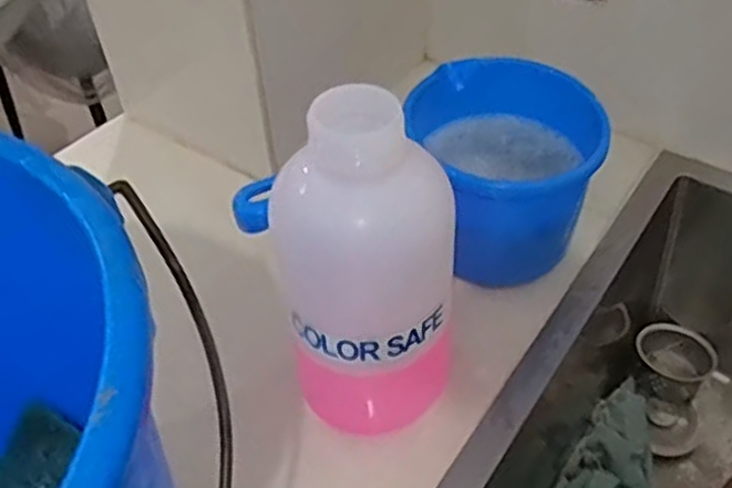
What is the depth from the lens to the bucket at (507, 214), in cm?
55.8
